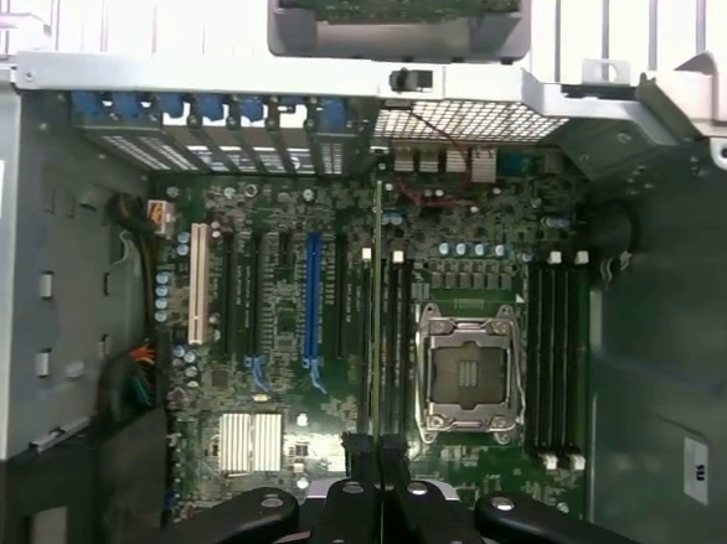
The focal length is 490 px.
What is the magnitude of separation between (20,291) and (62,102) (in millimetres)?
98

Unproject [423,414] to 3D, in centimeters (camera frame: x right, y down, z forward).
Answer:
(4.4, 10.5, 36.1)

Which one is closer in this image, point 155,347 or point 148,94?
point 148,94

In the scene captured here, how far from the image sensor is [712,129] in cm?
22.4

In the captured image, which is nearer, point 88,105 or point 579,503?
point 88,105

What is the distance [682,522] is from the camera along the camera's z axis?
0.856 feet

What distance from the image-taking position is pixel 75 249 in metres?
0.260

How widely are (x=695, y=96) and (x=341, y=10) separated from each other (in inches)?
9.09

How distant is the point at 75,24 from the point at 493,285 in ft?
1.251

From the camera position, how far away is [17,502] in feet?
0.687

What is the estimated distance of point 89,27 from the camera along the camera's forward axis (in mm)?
372

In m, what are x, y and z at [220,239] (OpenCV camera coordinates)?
(-0.104, -0.023, 0.351)

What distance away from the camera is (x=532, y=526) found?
0.087 meters

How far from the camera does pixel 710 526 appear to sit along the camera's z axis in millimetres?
239

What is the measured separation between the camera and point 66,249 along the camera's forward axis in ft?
0.822

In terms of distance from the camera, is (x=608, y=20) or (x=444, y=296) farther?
(x=608, y=20)

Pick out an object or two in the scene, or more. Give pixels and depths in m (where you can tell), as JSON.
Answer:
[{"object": "CPU socket", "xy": [464, 376], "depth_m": 0.363}, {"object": "ram", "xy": [377, 288]}]

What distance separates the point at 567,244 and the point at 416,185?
0.123 metres
